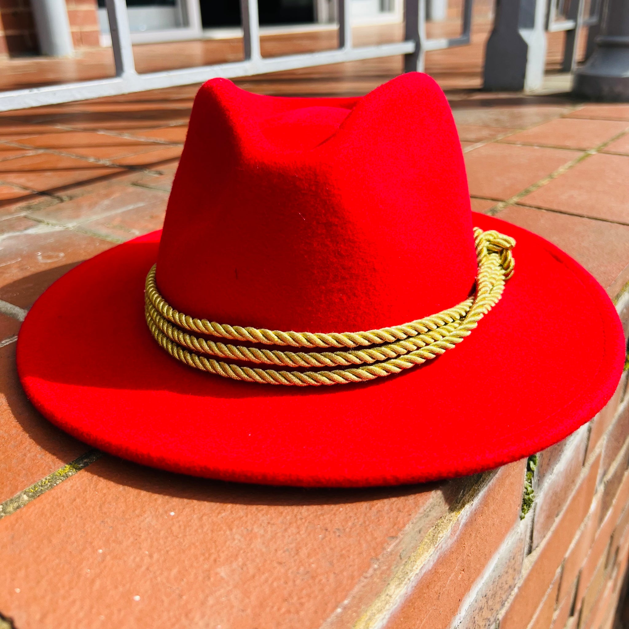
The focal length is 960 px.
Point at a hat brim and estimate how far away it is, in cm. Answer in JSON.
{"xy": [325, 426], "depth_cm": 47.8}
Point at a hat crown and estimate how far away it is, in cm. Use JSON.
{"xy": [319, 211], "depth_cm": 48.4}
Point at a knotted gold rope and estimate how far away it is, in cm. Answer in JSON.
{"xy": [373, 358], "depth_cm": 50.0}
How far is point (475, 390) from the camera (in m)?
0.499
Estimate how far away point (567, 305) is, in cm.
57.8
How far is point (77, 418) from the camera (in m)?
0.486
